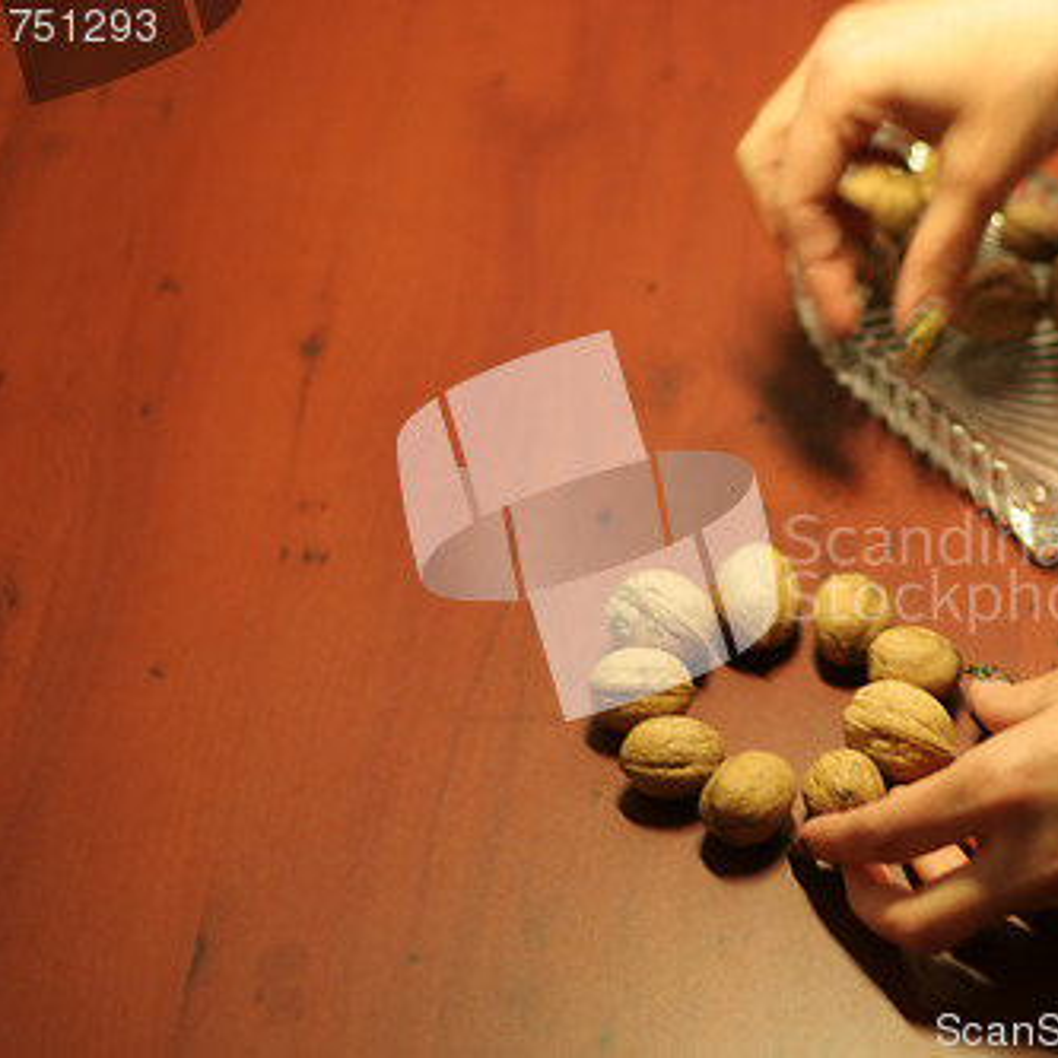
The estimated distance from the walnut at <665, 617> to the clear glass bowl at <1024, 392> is 150 millimetres.
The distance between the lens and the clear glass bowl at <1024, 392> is 703 millimetres.
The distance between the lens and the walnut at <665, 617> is 644 millimetres.
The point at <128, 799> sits 636 millimetres from the camera.
